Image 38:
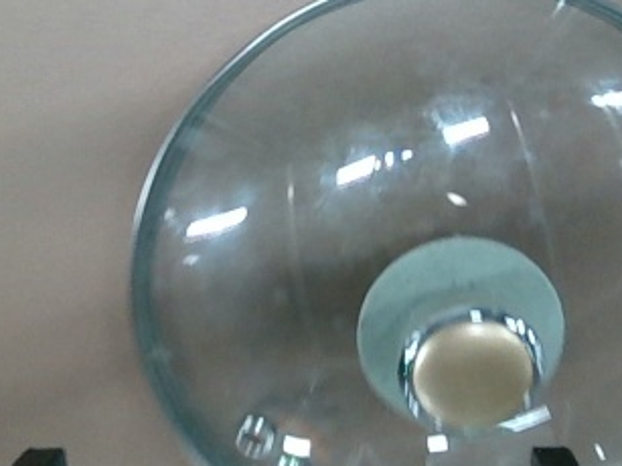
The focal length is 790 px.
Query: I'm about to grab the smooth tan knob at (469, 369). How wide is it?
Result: roughly 37 mm
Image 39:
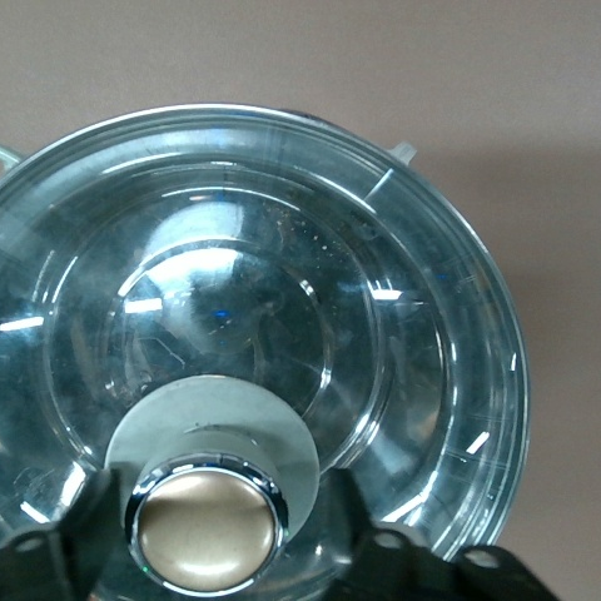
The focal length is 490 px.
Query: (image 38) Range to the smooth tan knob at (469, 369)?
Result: The smooth tan knob at (469, 369) sits about 238 mm away.
